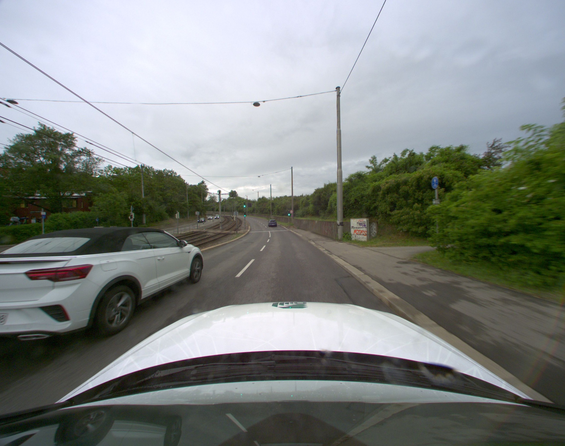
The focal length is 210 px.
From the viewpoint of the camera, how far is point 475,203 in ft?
17.4

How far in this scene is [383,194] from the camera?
14.2 meters

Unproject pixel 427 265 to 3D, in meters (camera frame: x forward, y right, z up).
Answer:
(6.00, 4.00, -1.22)

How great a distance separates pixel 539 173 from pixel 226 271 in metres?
8.45

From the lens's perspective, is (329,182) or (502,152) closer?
(502,152)

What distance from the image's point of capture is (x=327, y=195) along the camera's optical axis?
25167 mm

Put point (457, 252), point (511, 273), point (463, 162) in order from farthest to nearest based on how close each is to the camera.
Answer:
1. point (463, 162)
2. point (457, 252)
3. point (511, 273)

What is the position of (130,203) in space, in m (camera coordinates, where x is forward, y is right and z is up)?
(37.14, -27.32, 3.10)

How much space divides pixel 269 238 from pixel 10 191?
41.4 meters

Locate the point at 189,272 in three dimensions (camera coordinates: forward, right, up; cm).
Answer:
(515, -237, -123)

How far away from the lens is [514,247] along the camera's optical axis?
4.46 m

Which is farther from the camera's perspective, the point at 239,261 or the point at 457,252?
the point at 239,261

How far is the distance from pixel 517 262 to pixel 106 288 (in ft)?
27.0

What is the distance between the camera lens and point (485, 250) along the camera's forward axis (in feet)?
18.7

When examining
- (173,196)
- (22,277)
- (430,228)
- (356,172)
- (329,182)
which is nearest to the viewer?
(22,277)

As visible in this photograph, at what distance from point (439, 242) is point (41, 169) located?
1934 inches

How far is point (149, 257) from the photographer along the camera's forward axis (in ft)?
12.5

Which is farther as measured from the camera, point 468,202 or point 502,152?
point 468,202

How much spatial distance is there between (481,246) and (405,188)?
23.7 feet

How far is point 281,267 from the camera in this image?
7.25m

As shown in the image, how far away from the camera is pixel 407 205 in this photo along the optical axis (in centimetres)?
1282

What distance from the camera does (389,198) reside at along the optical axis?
1328 cm

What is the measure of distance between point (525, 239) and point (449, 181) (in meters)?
8.66
